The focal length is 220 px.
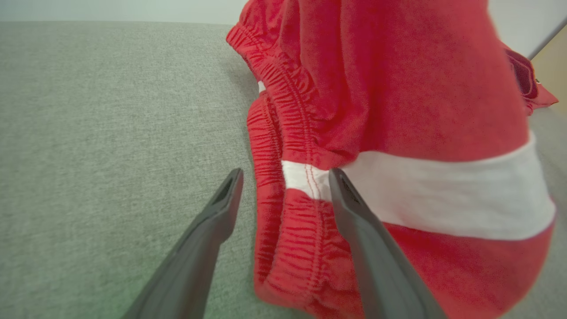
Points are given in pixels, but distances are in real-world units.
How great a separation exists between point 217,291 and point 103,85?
153mm

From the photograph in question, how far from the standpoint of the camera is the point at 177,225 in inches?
3.97

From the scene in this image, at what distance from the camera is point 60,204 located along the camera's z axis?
0.092 metres

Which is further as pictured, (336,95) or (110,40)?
(110,40)

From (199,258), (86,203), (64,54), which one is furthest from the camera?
(64,54)

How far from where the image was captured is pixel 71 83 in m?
0.135

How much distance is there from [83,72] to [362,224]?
0.667ft

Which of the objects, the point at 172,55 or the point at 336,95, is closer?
the point at 336,95

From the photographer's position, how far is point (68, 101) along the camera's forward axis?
126mm

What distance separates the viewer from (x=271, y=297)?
0.289 feet

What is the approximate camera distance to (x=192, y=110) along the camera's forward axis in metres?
0.146

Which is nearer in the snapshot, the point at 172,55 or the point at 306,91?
the point at 306,91

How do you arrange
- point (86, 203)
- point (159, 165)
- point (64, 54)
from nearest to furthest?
point (86, 203)
point (159, 165)
point (64, 54)

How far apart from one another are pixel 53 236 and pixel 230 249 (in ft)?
0.244

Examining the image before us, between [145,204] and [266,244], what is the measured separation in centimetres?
6.2

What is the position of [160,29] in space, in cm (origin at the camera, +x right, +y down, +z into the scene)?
(-12.8, -14.5, 21.7)

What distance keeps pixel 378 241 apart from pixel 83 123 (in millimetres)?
162

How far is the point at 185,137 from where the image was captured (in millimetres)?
131

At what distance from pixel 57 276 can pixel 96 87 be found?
0.392 feet

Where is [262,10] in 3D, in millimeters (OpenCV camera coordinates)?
(-14, -108, 144)

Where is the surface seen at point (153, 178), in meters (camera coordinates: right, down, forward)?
(-0.068, 0.005, 0.111)

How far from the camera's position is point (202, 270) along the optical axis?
0.065 metres

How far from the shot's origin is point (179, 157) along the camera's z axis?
12.2 centimetres
